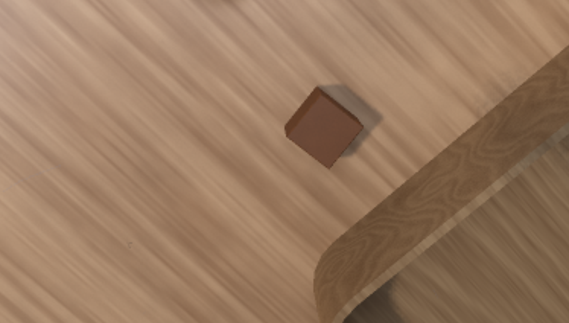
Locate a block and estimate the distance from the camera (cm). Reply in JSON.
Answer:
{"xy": [323, 127], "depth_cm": 37.9}

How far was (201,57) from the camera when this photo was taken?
396mm

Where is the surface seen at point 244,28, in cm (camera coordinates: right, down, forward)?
(-2.3, -7.3, 39.3)

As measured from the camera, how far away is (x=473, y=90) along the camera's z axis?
1.335 ft

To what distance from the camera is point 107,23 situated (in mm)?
390

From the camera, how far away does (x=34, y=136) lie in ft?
1.322

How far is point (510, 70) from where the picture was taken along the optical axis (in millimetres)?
405

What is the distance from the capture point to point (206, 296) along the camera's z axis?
0.431m

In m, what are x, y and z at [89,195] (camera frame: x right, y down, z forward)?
(-0.114, 0.020, 0.413)

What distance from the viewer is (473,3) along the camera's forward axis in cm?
39.5

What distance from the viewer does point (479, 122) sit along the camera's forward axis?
407 millimetres
